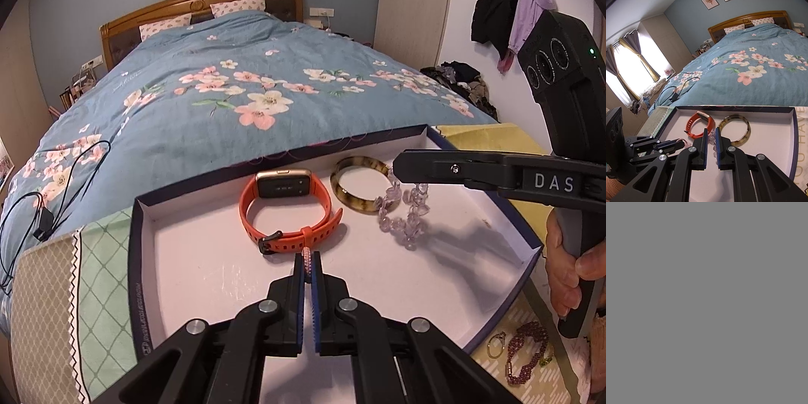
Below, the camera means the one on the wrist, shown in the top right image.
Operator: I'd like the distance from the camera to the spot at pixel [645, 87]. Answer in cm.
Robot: Looks like 211.7 cm.
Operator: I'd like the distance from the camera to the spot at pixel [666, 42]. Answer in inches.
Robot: The depth is 79.7 in.
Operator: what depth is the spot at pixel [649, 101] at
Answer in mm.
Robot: 1855 mm from the camera.
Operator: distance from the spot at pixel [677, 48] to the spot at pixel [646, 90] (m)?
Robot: Around 1.413 m.
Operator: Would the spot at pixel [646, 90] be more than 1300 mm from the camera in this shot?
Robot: Yes.
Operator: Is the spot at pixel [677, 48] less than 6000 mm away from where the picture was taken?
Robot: Yes.
